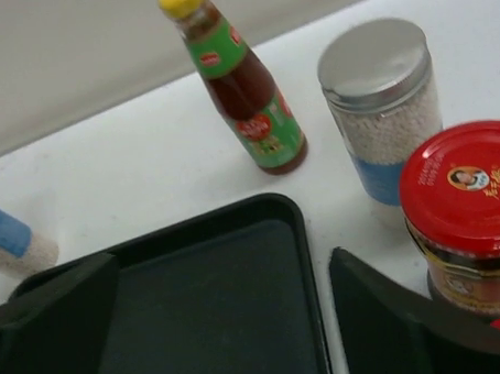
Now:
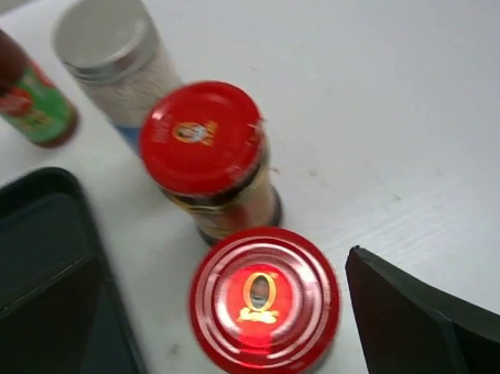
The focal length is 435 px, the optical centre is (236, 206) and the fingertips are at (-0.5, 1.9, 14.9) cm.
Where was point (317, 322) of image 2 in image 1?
out of view
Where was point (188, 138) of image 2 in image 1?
[466, 184]
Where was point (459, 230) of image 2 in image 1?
out of view
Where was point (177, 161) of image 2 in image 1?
[445, 209]
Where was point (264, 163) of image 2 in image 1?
out of view
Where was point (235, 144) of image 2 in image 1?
out of view
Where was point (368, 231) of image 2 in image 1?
out of view
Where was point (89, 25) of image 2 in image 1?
[359, 53]
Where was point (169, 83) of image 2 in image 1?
[431, 119]
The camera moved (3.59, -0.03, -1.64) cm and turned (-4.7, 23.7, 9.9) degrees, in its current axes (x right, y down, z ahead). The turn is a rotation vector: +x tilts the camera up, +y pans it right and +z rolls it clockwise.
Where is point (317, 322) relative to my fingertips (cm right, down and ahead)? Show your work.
Same point in image 1: out of view, so can't triangulate
Estimated depth ≈ 17.5 cm
Right of the camera = (x − centre x) × depth ÷ focal length = (317 − 236) × 17.5 ÷ 435 = 3.3 cm
Down from the camera = (y − centre y) × depth ÷ focal length = (322 − 206) × 17.5 ÷ 435 = 4.7 cm
Offset = (right, down, depth) − fingertips = (3.3, 4.7, 17.5) − (-0.5, 1.9, 14.9) = (3.8, 2.8, 2.6) cm
Between the fingers? no
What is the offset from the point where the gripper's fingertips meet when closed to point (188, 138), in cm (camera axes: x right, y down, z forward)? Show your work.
Same point in image 1: (466, 184)
Lens distortion: small
With the camera's turn undone = (466, 184) rotated by (4.7, -23.7, -9.9) degrees = (260, 132)
Disparity in x = 260 − 188 = 72 px
Pixels from centre = 260 − 236 = 24 px
Depth = (focal length × move right − pixels from centre × move ahead) ÷ disparity = (435 × 3.59 − 24 × (-1.64)) ÷ 72 = (1561.65 − (-39.36)) ÷ 72 = 1601.01 ÷ 72 = 22.2 cm
Right of the camera = (x − centre x) × depth ÷ focal length = (188 − 236) × 22.2 ÷ 435 = -2.4 cm
Down from the camera = (y − centre y) × depth ÷ focal length = (138 − 206) × 22.2 ÷ 435 = -3.5 cm
Offset = (right, down, depth) − fingertips = (-2.4, -3.5, 22.2) − (-0.5, 1.9, 14.9) = (-1.9, -5.4, 7.3) cm
Between the fingers? no
